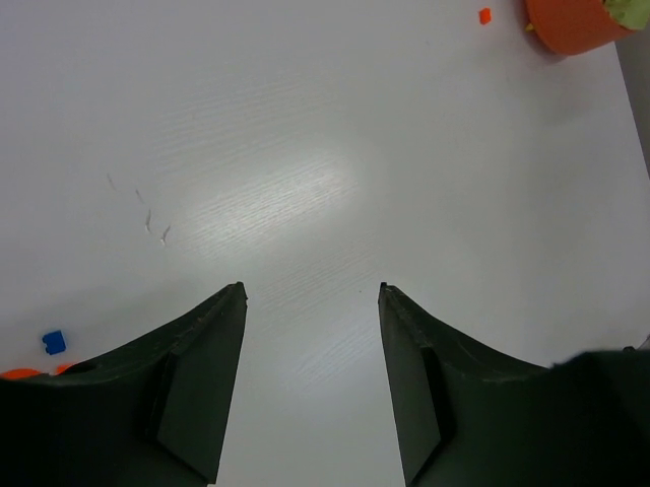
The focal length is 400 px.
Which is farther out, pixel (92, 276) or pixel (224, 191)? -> pixel (224, 191)
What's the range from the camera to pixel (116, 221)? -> 12 inches
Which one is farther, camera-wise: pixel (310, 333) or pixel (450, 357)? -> pixel (310, 333)
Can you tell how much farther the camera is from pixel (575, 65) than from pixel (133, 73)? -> 10 inches
